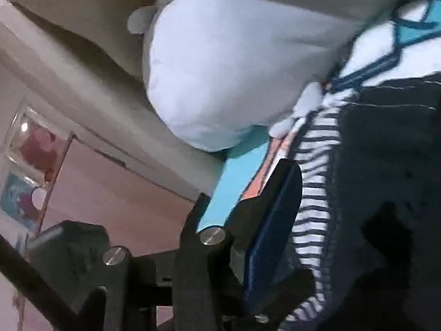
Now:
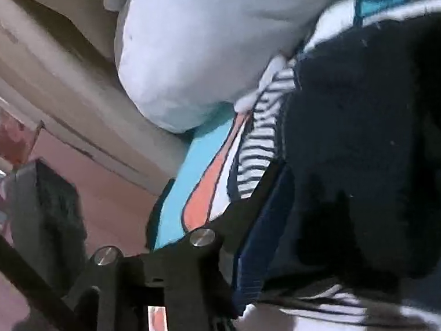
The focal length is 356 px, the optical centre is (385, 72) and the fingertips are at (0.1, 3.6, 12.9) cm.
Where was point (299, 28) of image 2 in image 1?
[334, 51]
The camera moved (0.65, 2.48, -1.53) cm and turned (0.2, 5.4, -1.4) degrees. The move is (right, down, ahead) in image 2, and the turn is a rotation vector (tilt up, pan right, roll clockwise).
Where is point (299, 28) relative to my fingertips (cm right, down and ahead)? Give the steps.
Match in image 1: (334, 51)
Lens distortion: too large to triangulate
Depth by eye ≈ 34.2 cm
Right of the camera ≈ -8.5 cm
Down from the camera ≈ -4.4 cm
Offset = (right, down, depth) − fingertips = (-8.5, -4.4, 34.2) − (0.1, 3.6, 12.9) = (-8.6, -8.0, 21.3) cm
Would closing now pinch that exact spot? no
